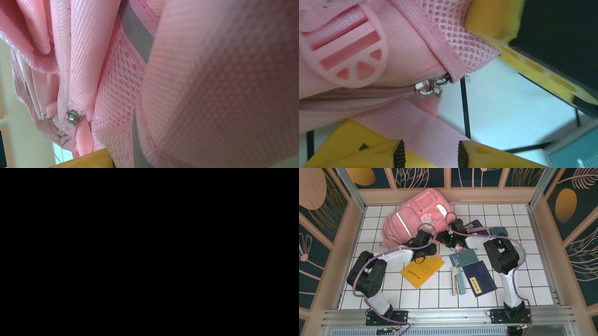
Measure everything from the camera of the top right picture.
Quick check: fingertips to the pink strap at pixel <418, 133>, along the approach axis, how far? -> 33 millimetres
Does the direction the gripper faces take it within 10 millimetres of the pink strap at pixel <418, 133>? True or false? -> False
